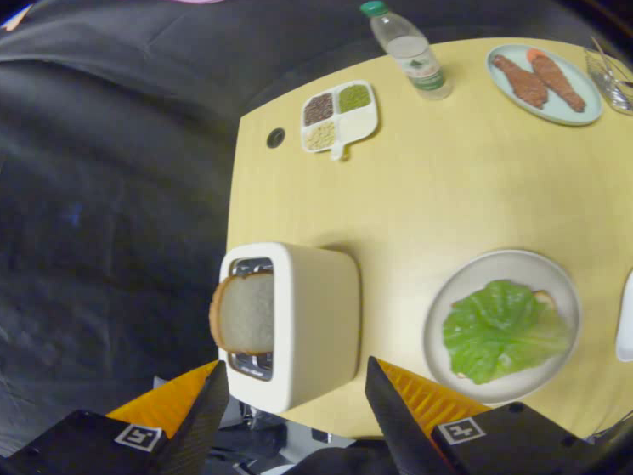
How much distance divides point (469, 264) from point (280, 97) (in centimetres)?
62.8

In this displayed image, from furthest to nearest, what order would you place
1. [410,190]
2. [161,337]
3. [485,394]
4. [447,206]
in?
[161,337] > [410,190] > [447,206] > [485,394]

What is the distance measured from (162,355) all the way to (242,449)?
0.416 meters

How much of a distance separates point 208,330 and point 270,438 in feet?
1.490

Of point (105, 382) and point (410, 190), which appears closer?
point (410, 190)

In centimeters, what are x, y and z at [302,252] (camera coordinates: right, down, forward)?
(-1.5, 1.9, 29.9)

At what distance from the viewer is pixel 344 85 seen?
489mm

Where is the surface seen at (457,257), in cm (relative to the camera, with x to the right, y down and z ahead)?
(18.5, 2.6, 33.3)

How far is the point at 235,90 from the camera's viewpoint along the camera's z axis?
67.5 centimetres

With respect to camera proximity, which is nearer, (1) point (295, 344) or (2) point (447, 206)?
(1) point (295, 344)

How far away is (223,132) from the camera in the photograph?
787 mm

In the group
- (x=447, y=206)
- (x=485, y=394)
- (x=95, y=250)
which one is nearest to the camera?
(x=485, y=394)

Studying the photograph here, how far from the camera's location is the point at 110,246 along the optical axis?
56.8 centimetres

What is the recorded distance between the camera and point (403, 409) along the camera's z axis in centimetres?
8.5

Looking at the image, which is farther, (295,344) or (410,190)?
(410,190)

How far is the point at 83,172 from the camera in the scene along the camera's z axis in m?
0.505

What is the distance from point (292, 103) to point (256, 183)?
0.810 ft

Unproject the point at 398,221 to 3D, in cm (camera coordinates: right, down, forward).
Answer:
(12.0, -2.8, 39.3)

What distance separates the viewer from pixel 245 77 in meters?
0.635

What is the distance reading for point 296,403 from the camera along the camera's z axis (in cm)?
24.4

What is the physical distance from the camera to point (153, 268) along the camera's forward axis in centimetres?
65.3

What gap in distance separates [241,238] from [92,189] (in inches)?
16.97

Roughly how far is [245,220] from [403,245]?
1.184 ft
